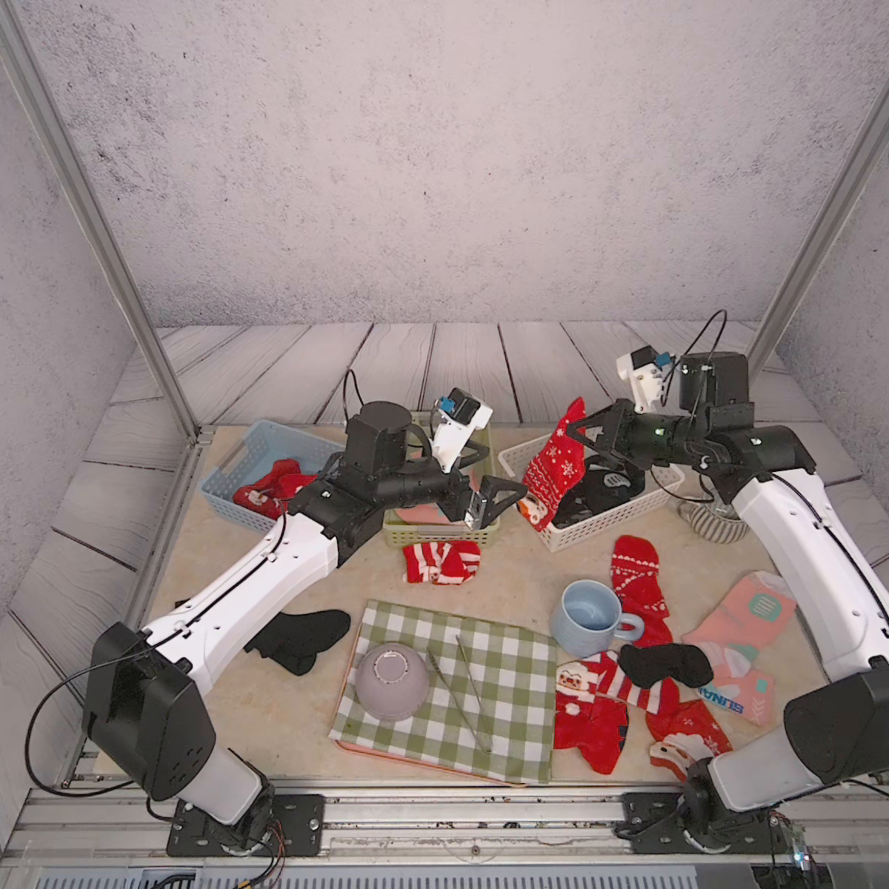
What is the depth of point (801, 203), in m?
0.911
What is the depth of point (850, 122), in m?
0.822
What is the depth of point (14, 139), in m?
0.755
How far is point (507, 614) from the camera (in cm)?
95.1
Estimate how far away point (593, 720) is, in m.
0.828
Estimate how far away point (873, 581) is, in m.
0.455
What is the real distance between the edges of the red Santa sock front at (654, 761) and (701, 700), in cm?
12.4
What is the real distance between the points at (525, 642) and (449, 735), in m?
0.186
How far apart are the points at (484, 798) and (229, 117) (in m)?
1.039
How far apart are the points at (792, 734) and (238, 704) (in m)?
0.719
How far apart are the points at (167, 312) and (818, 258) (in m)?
1.158
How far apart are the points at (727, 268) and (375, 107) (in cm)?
66.1
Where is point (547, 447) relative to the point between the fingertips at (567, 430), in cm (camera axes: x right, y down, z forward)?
-1.8, 2.3, 3.6
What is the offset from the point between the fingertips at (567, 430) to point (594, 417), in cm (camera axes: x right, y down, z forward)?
2.5, -1.4, -3.9
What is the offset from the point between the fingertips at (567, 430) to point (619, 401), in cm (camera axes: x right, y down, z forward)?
3.8, -2.8, -9.6
